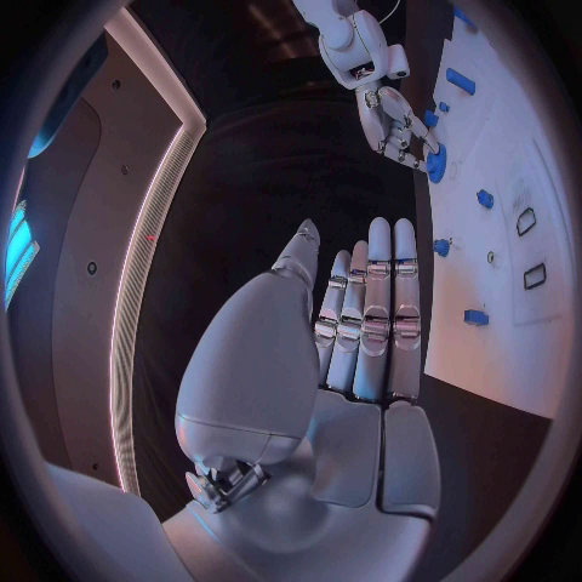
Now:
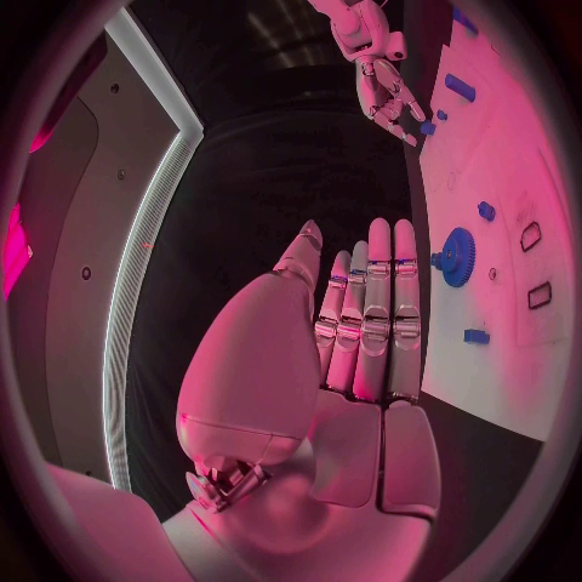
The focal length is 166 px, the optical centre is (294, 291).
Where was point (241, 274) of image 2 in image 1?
[247, 264]
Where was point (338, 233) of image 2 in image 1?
[344, 223]
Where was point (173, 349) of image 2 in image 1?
[180, 340]
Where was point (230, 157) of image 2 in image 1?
[234, 148]
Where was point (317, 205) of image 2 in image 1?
[321, 195]
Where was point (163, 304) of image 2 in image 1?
[168, 296]
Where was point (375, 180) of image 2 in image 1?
[379, 170]
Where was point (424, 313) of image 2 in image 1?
[427, 298]
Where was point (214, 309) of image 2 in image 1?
[219, 299]
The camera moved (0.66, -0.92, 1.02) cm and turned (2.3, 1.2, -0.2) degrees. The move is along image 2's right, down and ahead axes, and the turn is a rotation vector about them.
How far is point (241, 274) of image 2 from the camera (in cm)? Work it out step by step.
Match in image 1: (247, 264)
Lens distortion: small
Corrected for the turn = (247, 264) rotated by (-2.3, -1.2, 0.2) degrees = (244, 270)
Parallax in y = 270 - 274 = -4 px, too small to triangulate
Depth ~ 70.7 cm
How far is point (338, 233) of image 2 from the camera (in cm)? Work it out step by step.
Match in image 1: (344, 223)
Lens distortion: too large to triangulate
Depth ~ 62.1 cm
